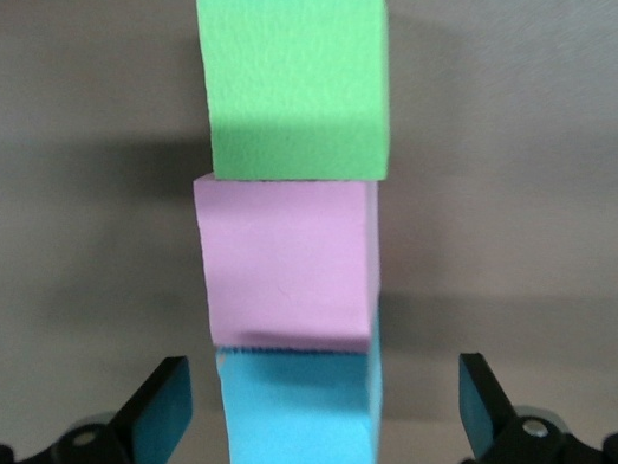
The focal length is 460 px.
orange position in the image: Not in this picture.
lateral correction for the light blue block seen at (300, 417) (millimeters; positive means right): -8
